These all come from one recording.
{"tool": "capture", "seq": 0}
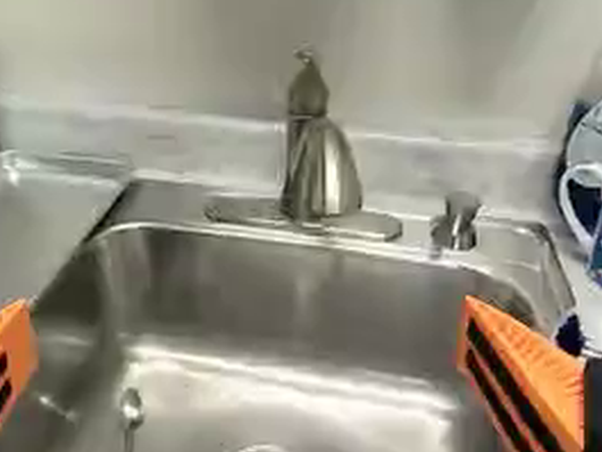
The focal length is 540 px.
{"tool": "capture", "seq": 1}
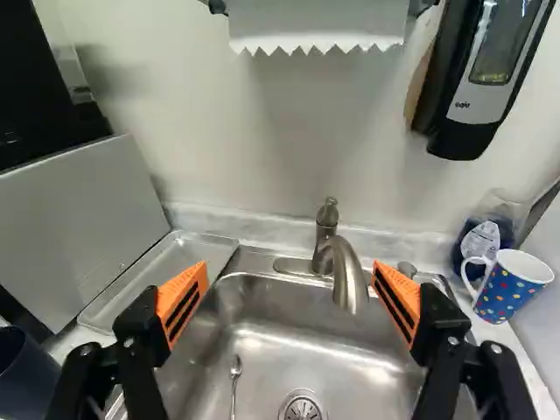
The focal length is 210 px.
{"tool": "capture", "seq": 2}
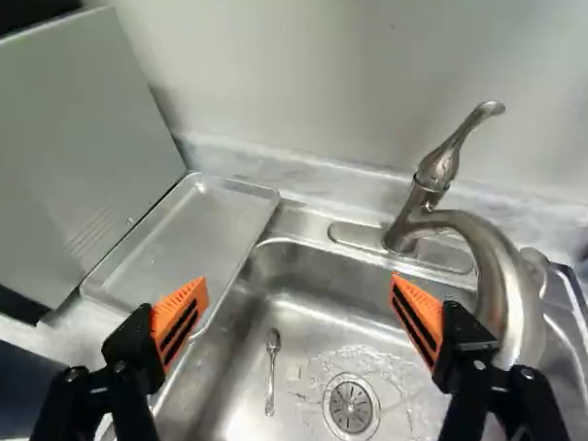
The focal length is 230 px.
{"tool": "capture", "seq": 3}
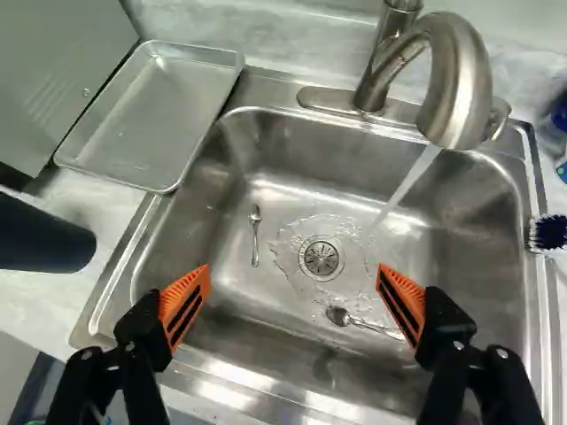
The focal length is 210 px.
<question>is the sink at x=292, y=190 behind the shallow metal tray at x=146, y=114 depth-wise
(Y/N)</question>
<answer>Y</answer>
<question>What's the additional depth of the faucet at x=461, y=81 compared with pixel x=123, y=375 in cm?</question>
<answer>6.1 centimeters</answer>
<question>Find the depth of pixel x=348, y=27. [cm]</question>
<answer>35.6 centimeters</answer>
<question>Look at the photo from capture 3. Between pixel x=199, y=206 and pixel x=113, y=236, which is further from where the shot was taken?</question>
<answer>pixel x=199, y=206</answer>
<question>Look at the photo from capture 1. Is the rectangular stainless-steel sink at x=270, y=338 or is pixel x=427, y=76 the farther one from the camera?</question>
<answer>the rectangular stainless-steel sink at x=270, y=338</answer>
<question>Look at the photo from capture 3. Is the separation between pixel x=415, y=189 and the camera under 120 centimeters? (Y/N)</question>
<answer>Y</answer>
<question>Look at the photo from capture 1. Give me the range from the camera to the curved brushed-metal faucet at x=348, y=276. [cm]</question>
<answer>29.4 centimeters</answer>
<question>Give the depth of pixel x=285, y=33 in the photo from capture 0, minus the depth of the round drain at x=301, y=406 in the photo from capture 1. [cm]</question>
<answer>20.0 centimeters</answer>
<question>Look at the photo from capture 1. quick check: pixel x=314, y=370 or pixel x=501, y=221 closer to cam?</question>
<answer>pixel x=501, y=221</answer>
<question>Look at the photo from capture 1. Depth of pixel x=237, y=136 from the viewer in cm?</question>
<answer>51.5 centimeters</answer>
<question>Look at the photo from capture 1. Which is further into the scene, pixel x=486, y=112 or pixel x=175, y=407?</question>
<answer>pixel x=175, y=407</answer>
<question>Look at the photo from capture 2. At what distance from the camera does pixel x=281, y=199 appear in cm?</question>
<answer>52.3 centimeters</answer>
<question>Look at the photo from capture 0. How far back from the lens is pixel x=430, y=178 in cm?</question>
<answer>76.4 centimeters</answer>
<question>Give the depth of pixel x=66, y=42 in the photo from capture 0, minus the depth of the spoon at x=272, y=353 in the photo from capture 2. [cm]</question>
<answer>22.1 centimeters</answer>
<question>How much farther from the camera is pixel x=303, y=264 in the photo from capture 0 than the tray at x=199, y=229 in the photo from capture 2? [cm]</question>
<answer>23.7 centimeters</answer>
